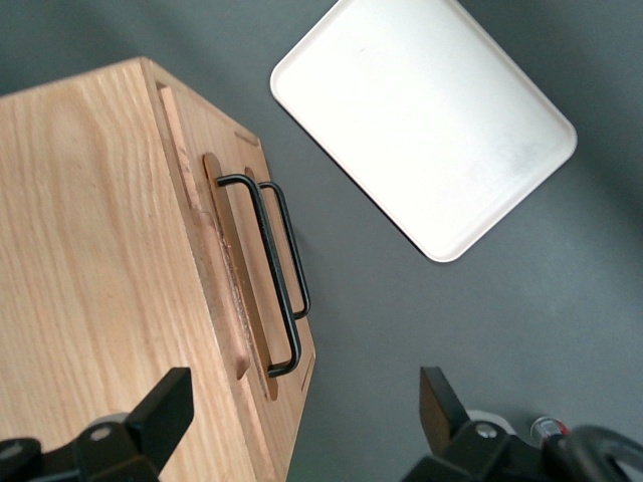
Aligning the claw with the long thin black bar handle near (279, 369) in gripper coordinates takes 3 centimeters to the left and 7 centimeters down.
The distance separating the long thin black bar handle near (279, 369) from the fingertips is 17 centimeters.
